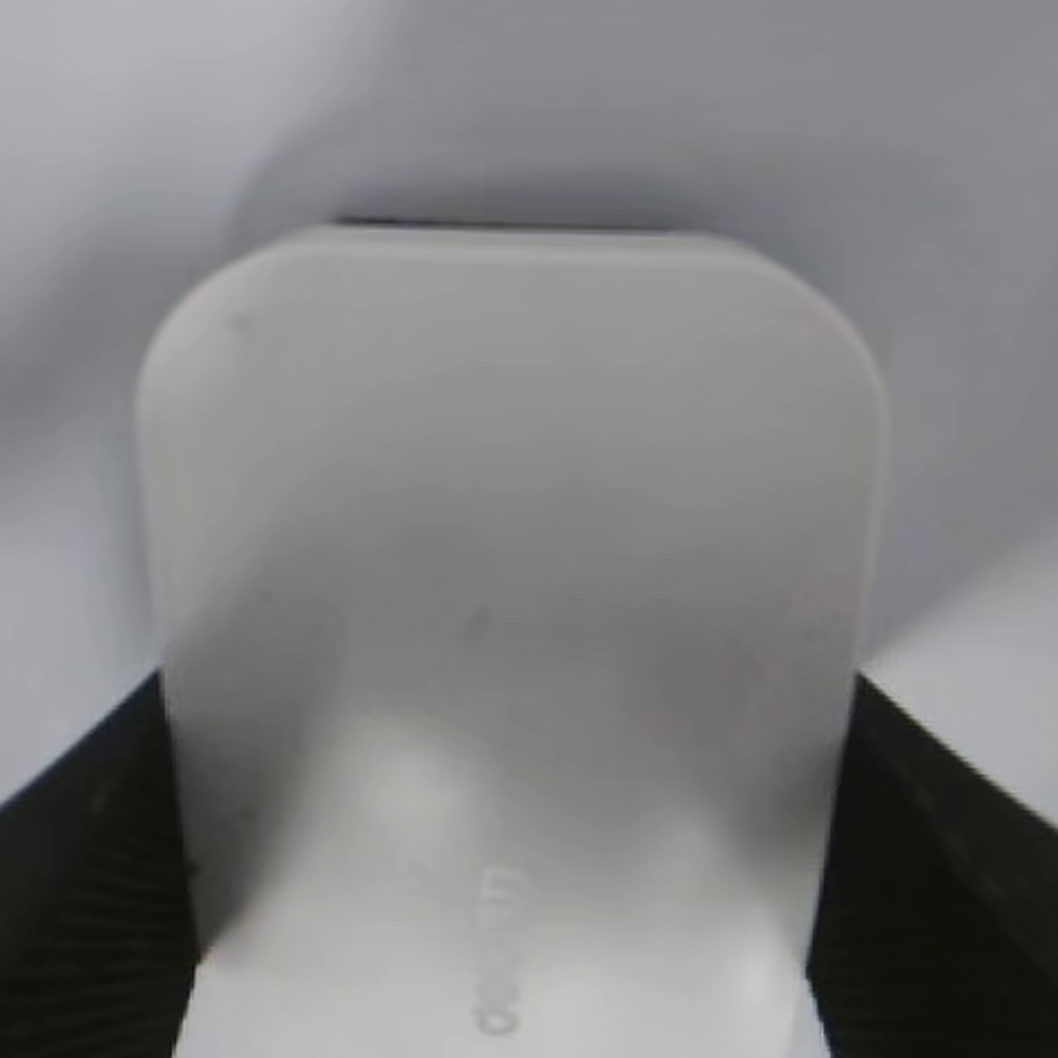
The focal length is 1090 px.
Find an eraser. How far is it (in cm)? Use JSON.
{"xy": [505, 581], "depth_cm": 9.9}
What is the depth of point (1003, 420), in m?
0.13
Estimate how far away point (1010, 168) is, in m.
0.12
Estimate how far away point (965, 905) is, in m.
0.07
